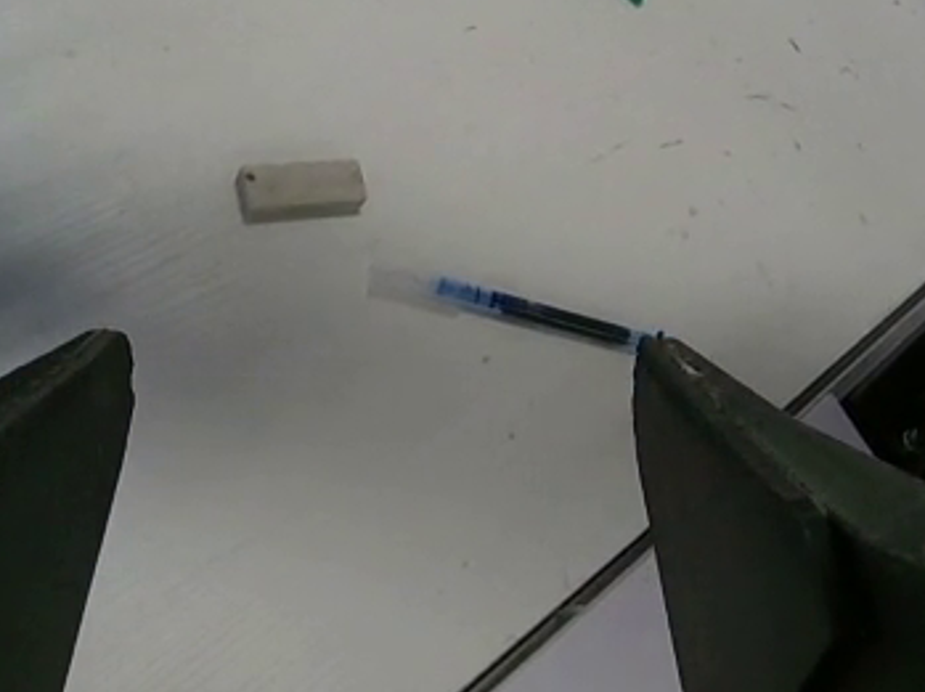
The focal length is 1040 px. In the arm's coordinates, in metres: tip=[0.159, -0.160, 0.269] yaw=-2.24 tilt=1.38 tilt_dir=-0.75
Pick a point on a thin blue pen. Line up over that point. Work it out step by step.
Thin blue pen: pixel (515, 308)
Where the gripper would land: (93, 596)
Gap right in the picture ≈ 0.165 m
Gap up in the picture ≈ 0.136 m
Picture right, in the arm's axes = (cos(yaw), sin(yaw)) = (cos(-2.24), sin(-2.24)) = (-0.620, -0.784)
Picture up, in the arm's axes = (-sin(yaw), cos(yaw)) = (0.784, -0.620)
Move = gap right × picture right + gap up × picture up = 0.165 × (-0.620, -0.784) + 0.136 × (0.784, -0.620) = (0.004, -0.214) m
Goal = tip + move = (0.159, -0.160) + (0.004, -0.214) = (0.163, -0.374) m
Distance to move = √(0.004² + (-0.214)²) = 0.214 m
Already lined up (within 0.02 m)? 0.214 ≥ 0.02, so no
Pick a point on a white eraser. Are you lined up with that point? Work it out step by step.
White eraser: pixel (303, 189)
Where the gripper would land: (93, 596)
Gap right in the picture ≈ 0.061 m
Gap up in the picture ≈ 0.169 m
Picture right, in the arm's axes = (cos(yaw), sin(yaw)) = (cos(-2.24), sin(-2.24)) = (-0.620, -0.784)
Picture up, in the arm's axes = (-sin(yaw), cos(yaw)) = (0.784, -0.620)
Move = gap right × picture right + gap up × picture up = 0.061 × (-0.620, -0.784) + 0.169 × (0.784, -0.620) = (0.095, -0.153) m
Goal = tip + move = (0.159, -0.160) + (0.095, -0.153) = (0.254, -0.313) m
Distance to move = √(0.095² + (-0.153)²) = 0.180 m
Lined up (within 0.02 m)? 0.180 ≥ 0.02, so no
